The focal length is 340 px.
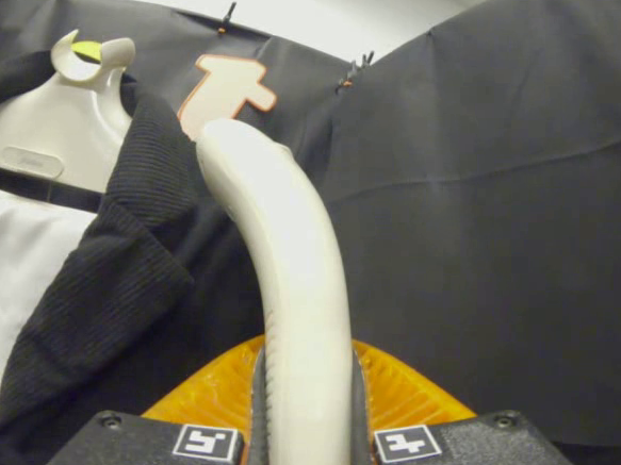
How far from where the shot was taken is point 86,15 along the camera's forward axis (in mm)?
493

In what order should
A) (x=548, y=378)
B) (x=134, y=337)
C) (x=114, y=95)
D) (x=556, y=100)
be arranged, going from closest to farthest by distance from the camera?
(x=134, y=337), (x=114, y=95), (x=548, y=378), (x=556, y=100)

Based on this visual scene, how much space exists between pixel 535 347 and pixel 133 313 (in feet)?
1.15

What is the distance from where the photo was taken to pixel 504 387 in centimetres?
28.9

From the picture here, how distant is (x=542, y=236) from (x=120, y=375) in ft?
1.24

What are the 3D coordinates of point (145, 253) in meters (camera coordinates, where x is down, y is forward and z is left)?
(0.014, 0.156, 0.081)

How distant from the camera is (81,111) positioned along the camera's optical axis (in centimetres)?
17.2

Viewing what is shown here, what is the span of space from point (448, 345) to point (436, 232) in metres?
0.17

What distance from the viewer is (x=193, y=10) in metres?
0.63

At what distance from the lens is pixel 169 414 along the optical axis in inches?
3.16

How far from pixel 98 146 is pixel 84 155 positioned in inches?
0.46

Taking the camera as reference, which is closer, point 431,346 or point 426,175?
point 431,346

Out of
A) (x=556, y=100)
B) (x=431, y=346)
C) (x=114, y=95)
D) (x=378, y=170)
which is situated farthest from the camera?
(x=378, y=170)

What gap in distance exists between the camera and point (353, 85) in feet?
2.41

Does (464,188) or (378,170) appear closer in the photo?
(464,188)

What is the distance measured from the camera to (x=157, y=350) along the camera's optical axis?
0.512 feet

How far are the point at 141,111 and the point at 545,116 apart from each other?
400mm

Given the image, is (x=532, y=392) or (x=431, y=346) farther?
(x=431, y=346)

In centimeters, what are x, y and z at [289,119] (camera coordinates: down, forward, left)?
(-29.7, 75.1, 5.0)

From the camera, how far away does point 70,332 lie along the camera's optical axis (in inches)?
5.00

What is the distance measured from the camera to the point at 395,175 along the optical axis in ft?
1.70

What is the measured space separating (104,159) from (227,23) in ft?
2.39

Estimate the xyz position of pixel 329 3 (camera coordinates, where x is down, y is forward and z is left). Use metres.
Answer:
(-0.936, 0.964, -0.066)
